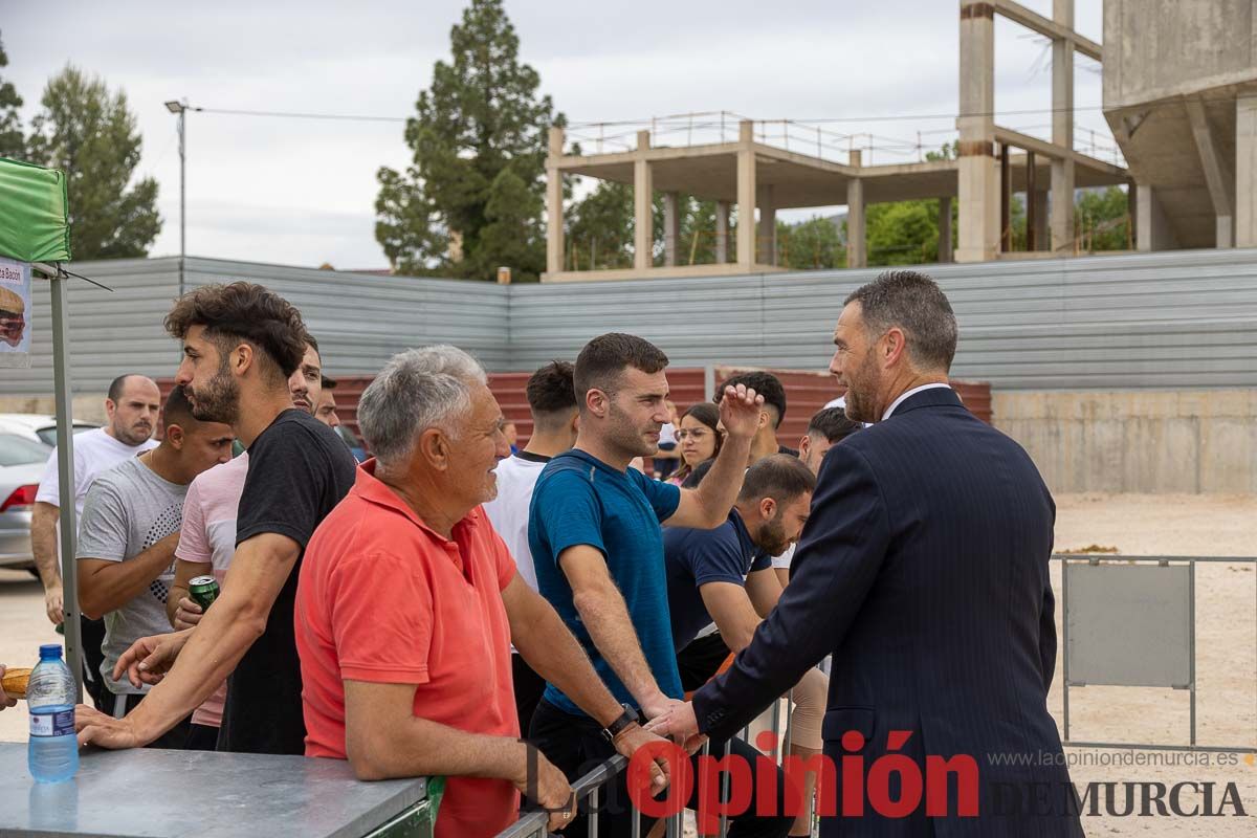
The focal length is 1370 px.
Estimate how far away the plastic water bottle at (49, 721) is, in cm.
259.4
